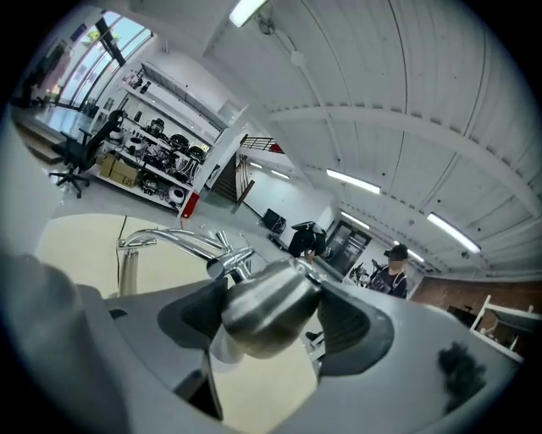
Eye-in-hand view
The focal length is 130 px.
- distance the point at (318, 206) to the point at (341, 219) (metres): 1.96
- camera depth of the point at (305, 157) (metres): 3.70
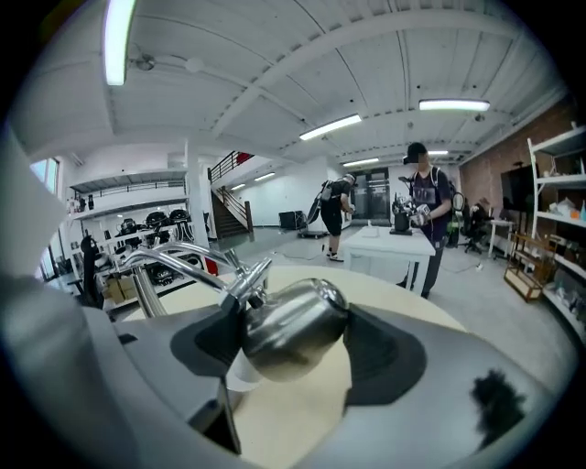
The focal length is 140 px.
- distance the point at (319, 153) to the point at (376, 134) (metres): 2.01
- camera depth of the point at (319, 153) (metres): 4.37
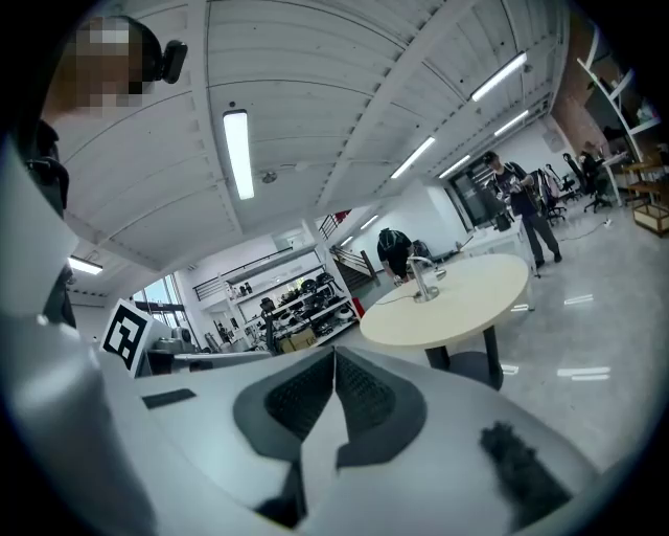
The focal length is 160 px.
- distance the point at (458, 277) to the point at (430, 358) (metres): 0.51
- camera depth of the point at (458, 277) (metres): 0.83
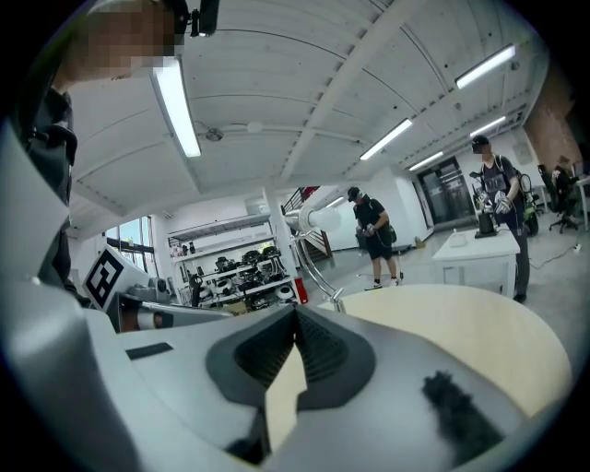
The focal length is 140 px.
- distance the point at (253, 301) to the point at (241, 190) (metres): 2.38
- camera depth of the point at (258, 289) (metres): 2.25
